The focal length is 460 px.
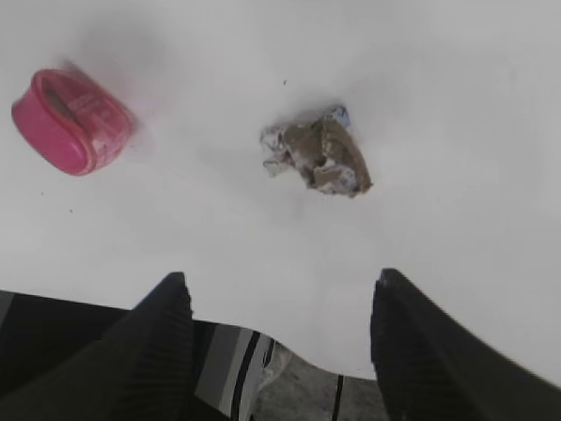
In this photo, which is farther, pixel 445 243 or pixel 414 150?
pixel 445 243

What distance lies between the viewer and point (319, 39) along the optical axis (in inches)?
6.97

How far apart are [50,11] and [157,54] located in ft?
0.14

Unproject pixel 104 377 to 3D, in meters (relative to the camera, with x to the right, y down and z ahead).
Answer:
(-0.027, 0.026, 0.074)

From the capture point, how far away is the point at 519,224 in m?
0.22

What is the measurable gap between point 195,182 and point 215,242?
34 mm

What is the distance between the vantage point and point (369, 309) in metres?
0.25

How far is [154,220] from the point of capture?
0.23 m

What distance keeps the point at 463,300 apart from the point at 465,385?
0.604 feet

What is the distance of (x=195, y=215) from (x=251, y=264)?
0.04 meters

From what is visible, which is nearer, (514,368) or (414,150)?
(514,368)

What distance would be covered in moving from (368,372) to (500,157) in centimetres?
14.5

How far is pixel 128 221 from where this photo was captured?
226mm

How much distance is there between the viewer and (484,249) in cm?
22.4

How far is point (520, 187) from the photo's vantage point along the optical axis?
0.21 metres

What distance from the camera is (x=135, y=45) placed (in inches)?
7.15

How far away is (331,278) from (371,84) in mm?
102

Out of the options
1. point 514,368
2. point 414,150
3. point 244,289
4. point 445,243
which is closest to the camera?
point 514,368

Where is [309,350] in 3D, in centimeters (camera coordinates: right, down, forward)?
(1.6, 7.8, 26.5)

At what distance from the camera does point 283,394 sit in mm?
1462

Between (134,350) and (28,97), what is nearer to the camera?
(134,350)

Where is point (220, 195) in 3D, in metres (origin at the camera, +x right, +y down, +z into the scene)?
(-0.028, -0.007, 0.216)

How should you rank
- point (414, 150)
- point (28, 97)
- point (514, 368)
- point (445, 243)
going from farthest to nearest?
point (445, 243), point (414, 150), point (28, 97), point (514, 368)
